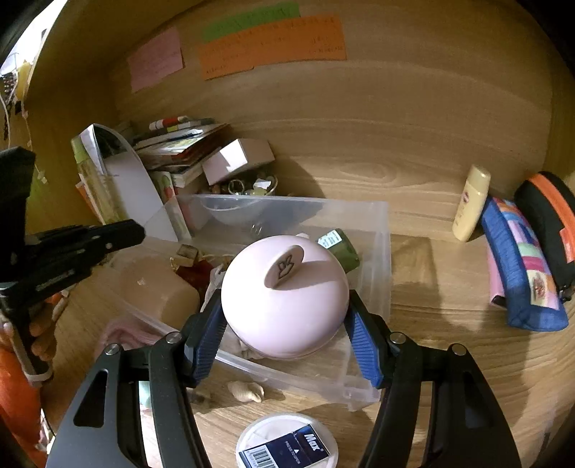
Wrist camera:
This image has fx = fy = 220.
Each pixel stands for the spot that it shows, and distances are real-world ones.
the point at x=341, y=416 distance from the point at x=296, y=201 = 19.4 centimeters
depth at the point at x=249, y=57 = 21.7 centimeters
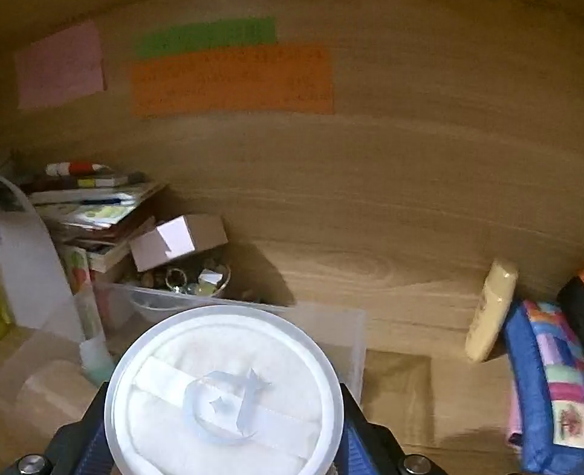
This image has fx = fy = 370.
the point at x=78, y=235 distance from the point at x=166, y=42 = 20.9 centimeters
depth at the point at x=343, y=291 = 39.3 centimeters
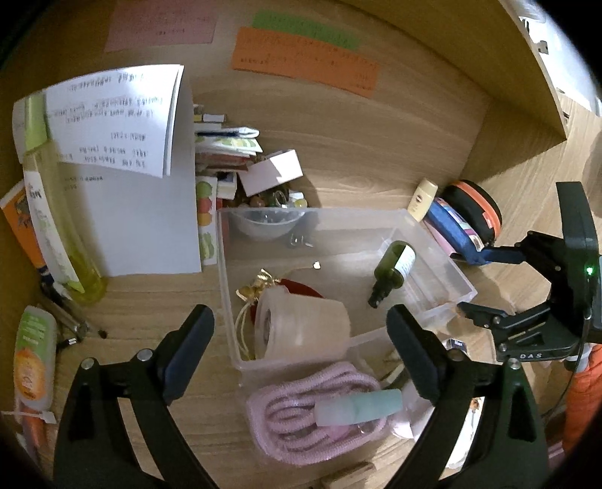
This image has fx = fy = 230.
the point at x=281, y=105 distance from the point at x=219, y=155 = 14.0 centimeters
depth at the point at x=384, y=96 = 29.3 centimeters
